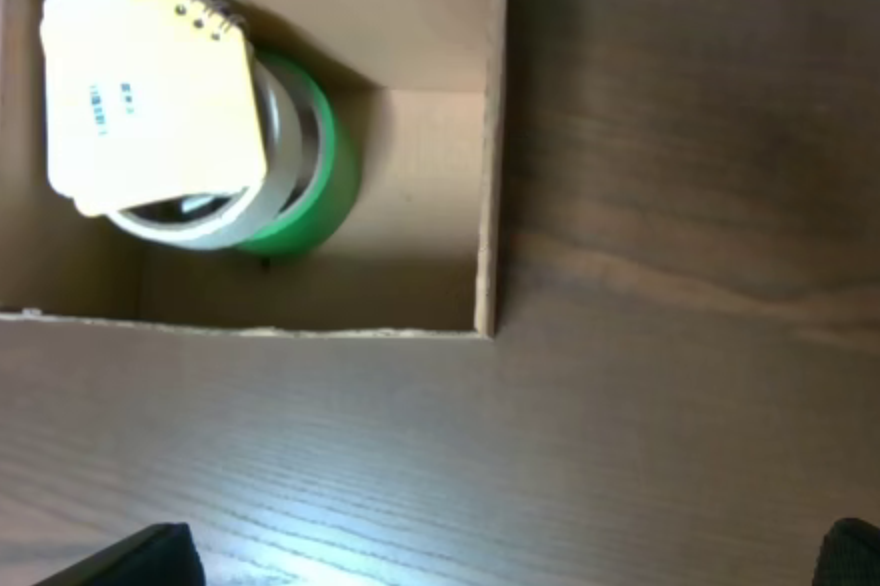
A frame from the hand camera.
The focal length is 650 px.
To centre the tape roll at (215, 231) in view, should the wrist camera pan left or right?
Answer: left
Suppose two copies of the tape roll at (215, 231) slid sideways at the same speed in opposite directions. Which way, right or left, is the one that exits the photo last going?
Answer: right
